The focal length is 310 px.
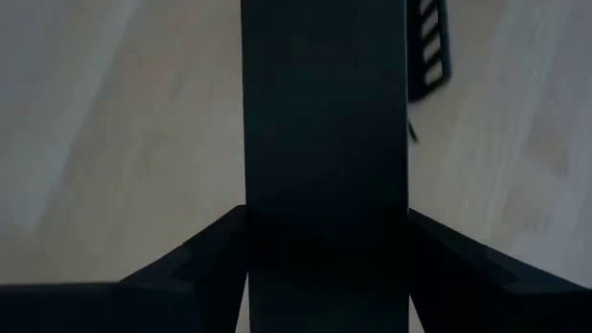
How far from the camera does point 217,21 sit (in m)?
0.199

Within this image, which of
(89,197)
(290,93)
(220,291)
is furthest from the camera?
(89,197)

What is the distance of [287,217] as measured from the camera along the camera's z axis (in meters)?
0.094

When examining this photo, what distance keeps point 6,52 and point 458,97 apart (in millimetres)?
286

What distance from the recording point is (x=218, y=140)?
0.624 feet

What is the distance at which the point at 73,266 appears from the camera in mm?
181

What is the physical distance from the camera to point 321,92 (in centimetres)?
9.4

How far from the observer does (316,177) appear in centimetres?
9.2

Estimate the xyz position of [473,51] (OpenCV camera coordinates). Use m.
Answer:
(0.112, -0.073, 0.198)

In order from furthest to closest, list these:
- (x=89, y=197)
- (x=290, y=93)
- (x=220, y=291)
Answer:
(x=89, y=197) > (x=290, y=93) > (x=220, y=291)

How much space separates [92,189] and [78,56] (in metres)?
0.085

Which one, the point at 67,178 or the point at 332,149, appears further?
the point at 67,178

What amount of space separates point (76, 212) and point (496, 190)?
0.252 metres

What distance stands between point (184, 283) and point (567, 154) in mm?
231

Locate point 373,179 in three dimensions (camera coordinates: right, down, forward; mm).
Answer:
(22, 4, 90)

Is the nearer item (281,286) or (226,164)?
(281,286)

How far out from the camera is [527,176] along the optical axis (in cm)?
19.0

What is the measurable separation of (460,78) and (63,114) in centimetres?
24.8

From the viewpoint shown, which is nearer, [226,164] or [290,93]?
[290,93]

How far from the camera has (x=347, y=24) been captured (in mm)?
95

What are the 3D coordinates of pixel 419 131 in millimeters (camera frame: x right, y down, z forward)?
(75, -21, 192)

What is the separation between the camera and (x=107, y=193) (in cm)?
18.6

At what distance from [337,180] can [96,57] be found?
0.615 ft
